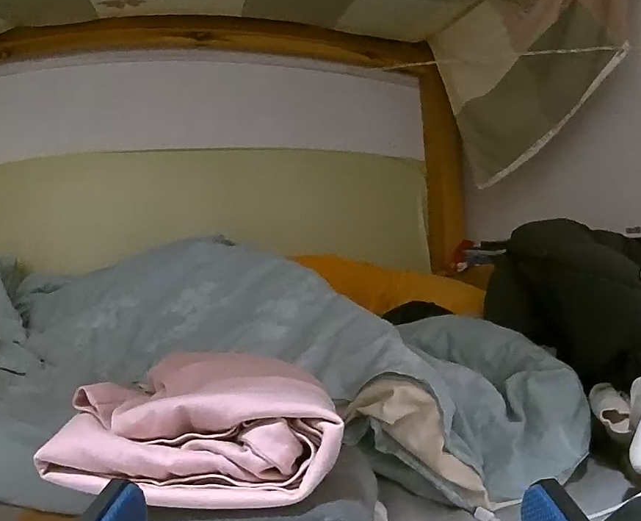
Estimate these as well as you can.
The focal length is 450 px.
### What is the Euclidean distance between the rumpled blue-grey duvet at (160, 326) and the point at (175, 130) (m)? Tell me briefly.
0.579 m

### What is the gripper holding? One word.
Nothing

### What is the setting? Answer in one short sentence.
It is an unmade bed with a wooden frame against a wall.

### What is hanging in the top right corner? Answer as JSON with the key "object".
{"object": "checked cloth"}

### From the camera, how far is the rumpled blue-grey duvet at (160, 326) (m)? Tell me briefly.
Looks like 0.628 m.

